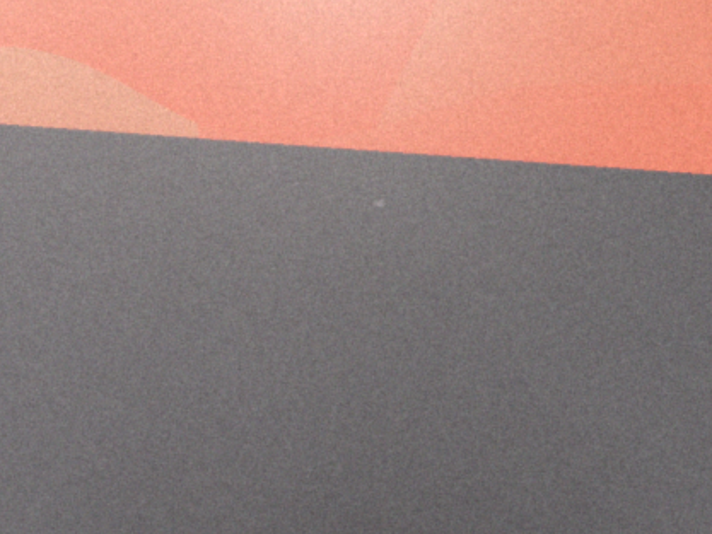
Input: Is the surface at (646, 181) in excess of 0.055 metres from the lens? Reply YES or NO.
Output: YES.
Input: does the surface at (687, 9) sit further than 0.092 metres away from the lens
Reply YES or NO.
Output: YES.
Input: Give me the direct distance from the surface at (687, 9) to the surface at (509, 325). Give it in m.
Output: Roughly 0.055 metres.
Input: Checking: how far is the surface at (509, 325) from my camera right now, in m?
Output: Roughly 0.118 metres.
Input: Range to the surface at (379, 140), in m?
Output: Roughly 0.123 metres.
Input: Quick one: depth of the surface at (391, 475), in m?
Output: Roughly 0.113 metres.
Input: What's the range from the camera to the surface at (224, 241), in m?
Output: Roughly 0.119 metres.
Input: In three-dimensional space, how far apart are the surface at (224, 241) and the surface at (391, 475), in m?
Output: Roughly 0.038 metres.
